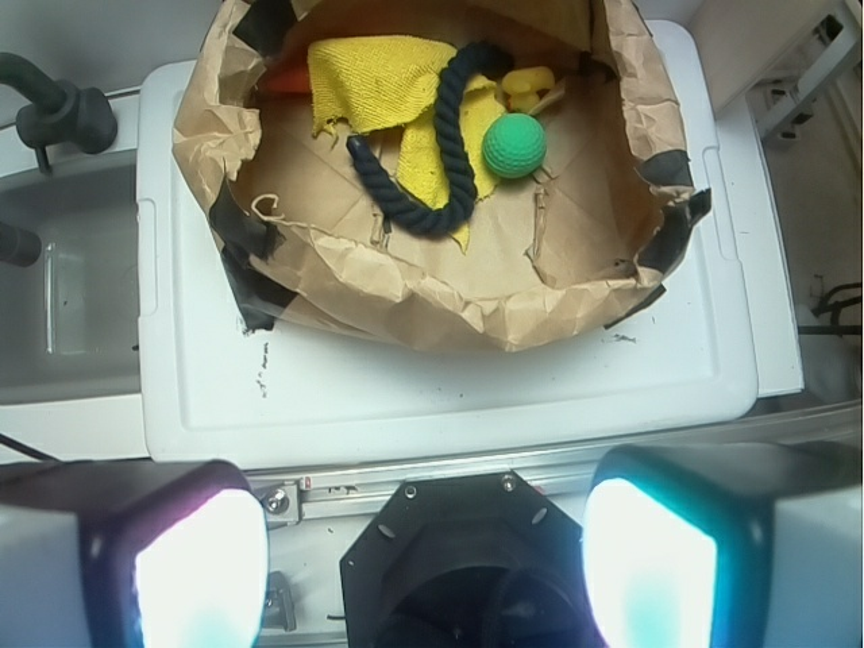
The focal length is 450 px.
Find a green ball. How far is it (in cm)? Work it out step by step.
Position in the image: (515, 142)
Endpoints: (483, 145), (546, 145)
Span in pixels = 546 − 483 = 63 px
Physical span ≈ 3.9 cm
Depth = focal length × physical span / span in pixels = 450 × 3.9 / 63 = 27.9 cm
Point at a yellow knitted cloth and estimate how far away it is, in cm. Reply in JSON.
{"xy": [375, 81], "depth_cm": 27.6}
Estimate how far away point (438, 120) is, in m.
0.282
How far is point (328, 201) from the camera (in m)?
0.308
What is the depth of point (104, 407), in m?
0.323
